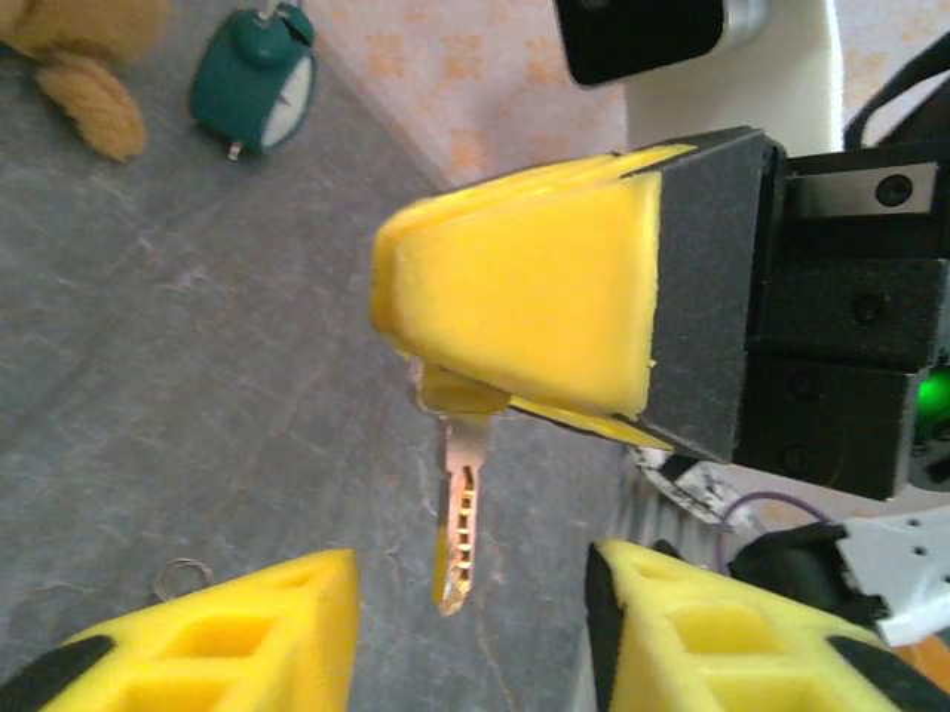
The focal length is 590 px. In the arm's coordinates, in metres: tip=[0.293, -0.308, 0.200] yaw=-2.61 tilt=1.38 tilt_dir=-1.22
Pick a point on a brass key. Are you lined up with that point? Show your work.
Brass key: pixel (462, 512)
Going straight down, the gripper lands at: (475, 573)
Error right in the image ≈ -0.008 m
Error up in the image ≈ 0.005 m
Image right, in the arm's axes = (cos(yaw), sin(yaw)) = (cos(-2.61), sin(-2.61)) = (-0.862, -0.507)
Image up, in the arm's axes = (-sin(yaw), cos(yaw)) = (0.507, -0.862)
Move = error right × image right + error up × image up = -0.008 × (-0.862, -0.507) + 0.005 × (0.507, -0.862) = (0.009, 0.000) m
Target = tip + move = (0.293, -0.308) + (0.009, 0.000) = (0.302, -0.308) m
Distance to move = √(0.009² + 0.000²) = 0.009 m
Lined up (within 0.02 m)? 0.009 < 0.02, so yes
